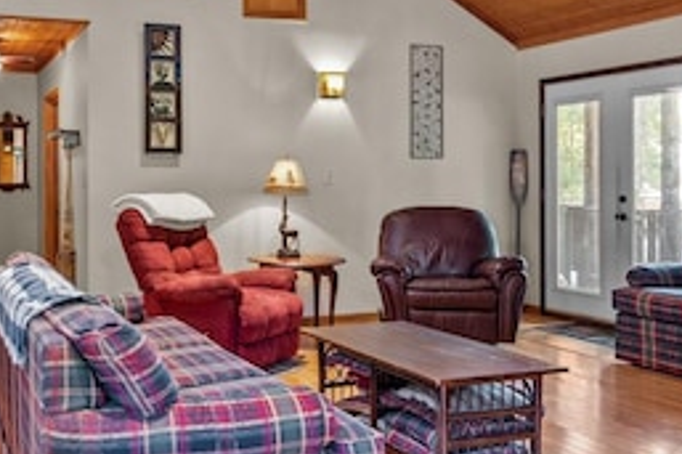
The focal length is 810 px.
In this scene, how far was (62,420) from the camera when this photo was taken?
6.37ft

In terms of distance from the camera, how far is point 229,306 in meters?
4.89

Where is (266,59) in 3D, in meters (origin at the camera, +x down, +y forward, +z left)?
(-1.38, 6.76, 0.65)

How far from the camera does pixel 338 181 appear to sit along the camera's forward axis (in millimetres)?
7128

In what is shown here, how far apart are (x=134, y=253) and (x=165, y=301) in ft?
1.64

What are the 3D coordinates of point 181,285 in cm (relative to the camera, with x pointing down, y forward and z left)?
(36, 487, 98)

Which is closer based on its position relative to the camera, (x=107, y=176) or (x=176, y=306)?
(x=176, y=306)

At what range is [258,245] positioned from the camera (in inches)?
267

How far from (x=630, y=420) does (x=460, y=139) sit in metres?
3.82

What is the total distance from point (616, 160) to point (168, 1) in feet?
12.8

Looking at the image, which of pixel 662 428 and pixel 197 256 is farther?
pixel 197 256

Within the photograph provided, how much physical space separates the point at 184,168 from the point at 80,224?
0.94 meters

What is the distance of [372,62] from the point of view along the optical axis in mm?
7302

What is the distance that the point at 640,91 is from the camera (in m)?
7.12

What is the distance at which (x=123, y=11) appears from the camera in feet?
20.1

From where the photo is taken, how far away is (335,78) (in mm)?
6989

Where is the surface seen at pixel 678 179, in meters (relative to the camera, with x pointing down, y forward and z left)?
(-0.37, 6.95, -2.48)

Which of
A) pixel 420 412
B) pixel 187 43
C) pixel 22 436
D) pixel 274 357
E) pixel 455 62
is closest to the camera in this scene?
pixel 22 436

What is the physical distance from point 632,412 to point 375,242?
3089 mm

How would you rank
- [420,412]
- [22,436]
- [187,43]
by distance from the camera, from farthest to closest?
[187,43], [420,412], [22,436]

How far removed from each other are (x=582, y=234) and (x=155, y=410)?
6.12 m

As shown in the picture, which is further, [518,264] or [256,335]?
[518,264]

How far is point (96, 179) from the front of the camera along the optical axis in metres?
6.05
